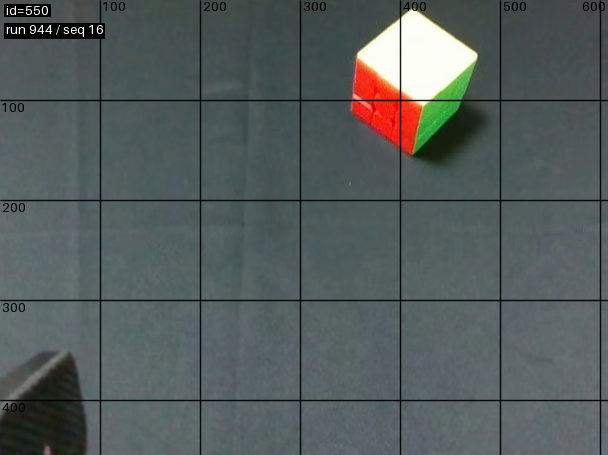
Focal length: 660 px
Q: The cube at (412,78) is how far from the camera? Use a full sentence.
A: The z-distance from the camera to the cube at (412,78) is 13.2 inches.
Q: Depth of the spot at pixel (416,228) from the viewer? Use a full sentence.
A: The range from the camera to the spot at pixel (416,228) is 13.8 inches.
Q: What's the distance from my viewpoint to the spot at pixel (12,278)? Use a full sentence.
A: As far as I can tell, the spot at pixel (12,278) is 13.4 inches from the camera.
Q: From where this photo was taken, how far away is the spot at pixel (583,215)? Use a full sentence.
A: The depth of the spot at pixel (583,215) is 13.9 inches.
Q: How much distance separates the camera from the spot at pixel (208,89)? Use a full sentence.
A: The spot at pixel (208,89) sits 15.3 inches from the camera.
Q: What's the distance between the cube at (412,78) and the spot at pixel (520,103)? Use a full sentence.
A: The distance of the cube at (412,78) from the spot at pixel (520,103) is about 3.4 inches.
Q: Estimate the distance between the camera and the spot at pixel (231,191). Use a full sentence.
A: From where the picture was taken, the spot at pixel (231,191) is about 14.2 inches away.
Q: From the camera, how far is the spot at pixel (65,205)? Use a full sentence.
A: The photo places the spot at pixel (65,205) at a depth of 14.1 inches.
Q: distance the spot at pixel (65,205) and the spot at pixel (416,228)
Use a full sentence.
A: The segment joining the spot at pixel (65,205) and the spot at pixel (416,228) has a length of 7.3 inches.
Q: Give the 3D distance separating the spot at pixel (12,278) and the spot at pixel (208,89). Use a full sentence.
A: In the real scene, the spot at pixel (12,278) and the spot at pixel (208,89) are separated by 5.8 inches, point to point.
